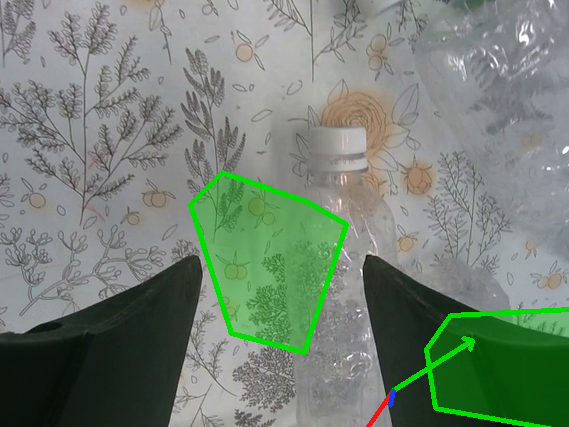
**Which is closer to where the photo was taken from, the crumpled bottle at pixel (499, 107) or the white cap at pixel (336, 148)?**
white cap

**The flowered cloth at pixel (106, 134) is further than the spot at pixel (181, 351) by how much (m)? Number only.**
0.075

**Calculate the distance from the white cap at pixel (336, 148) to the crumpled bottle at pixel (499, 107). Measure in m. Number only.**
0.126

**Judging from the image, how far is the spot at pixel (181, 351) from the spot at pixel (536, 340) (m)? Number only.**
0.105

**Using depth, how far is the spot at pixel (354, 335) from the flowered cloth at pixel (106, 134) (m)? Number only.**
0.208

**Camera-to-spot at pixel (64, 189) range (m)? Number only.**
0.203

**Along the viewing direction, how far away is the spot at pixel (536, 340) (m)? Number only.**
0.061

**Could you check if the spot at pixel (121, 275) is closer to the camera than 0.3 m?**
yes

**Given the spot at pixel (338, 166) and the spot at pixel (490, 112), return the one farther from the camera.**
spot at pixel (490, 112)

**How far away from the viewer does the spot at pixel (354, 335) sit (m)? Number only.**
0.251

